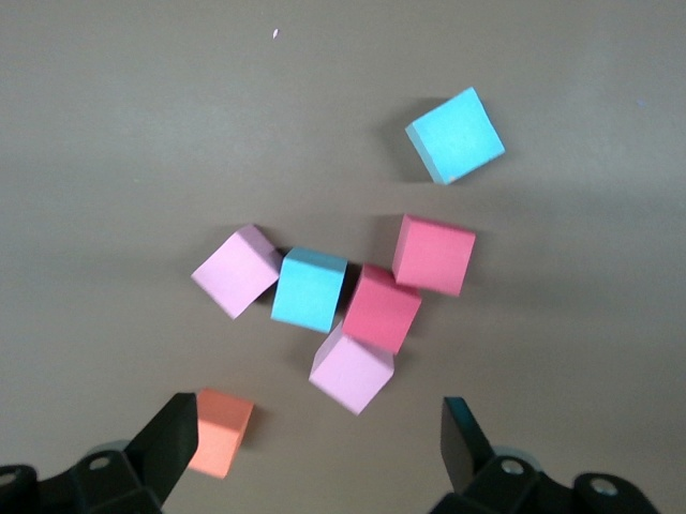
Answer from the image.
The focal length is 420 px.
Which would survive longer if the image were gradually cropped from the left: the orange block at <222, 412> or the light blue block at <456, 139>? Answer: The light blue block
If the orange block at <222, 412> and the light blue block at <456, 139> are sorted by x with reverse=False, which ends up last, the orange block at <222, 412> or the light blue block at <456, 139>? Answer: The light blue block
Which direction, right or left as seen in the image, should the red block at <382, 311> be nudged to get it farther from the pink block at <241, 270>? Answer: Right
If you nudge a selection box from the red block at <382, 311> to the pink block at <241, 270> on this image using arrow keys, do you press right or left? Answer: Left
